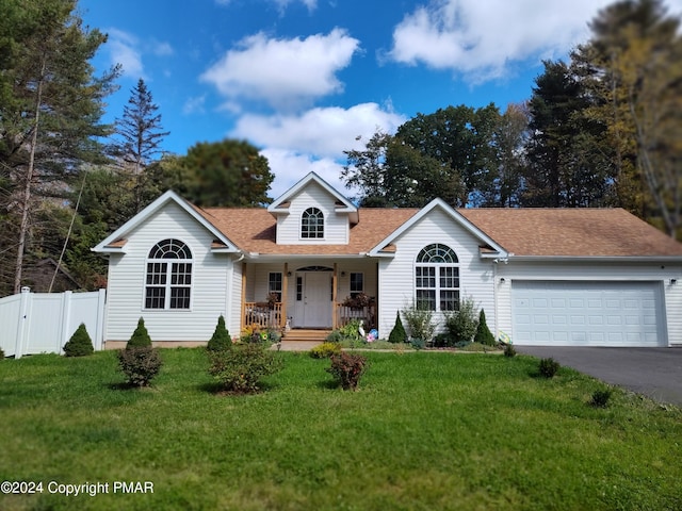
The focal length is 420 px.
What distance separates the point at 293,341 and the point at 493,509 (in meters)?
10.9

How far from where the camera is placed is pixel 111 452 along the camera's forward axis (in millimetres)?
4457

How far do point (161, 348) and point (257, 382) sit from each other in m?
6.36

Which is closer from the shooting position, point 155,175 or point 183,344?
point 155,175

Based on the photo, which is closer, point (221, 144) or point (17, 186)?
point (221, 144)

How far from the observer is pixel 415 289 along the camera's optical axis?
45.4 feet

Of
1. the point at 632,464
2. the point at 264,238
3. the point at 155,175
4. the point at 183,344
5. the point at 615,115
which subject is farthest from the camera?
the point at 264,238

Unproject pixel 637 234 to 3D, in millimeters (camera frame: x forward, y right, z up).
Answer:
(13406, 9563, 670)

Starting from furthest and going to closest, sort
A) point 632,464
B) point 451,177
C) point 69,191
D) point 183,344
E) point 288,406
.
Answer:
point 451,177 > point 69,191 > point 183,344 > point 288,406 > point 632,464

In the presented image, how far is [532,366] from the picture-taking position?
9766mm

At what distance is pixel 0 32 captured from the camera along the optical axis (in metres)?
10.8

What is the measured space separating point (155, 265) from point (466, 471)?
38.4 ft

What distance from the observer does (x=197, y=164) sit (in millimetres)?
1654

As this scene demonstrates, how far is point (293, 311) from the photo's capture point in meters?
16.1

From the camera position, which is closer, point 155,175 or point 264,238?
point 155,175

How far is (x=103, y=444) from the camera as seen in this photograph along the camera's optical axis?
4.67 metres

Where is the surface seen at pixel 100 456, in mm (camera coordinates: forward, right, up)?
(4363, -2520, -2107)

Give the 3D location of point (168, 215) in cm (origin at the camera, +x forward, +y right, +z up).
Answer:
(1385, -573, 133)

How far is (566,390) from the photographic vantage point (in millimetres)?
7836

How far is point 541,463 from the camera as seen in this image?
4.61 meters

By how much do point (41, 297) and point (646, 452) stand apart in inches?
553

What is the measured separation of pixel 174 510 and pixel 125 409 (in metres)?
3.20

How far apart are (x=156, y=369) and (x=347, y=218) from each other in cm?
962
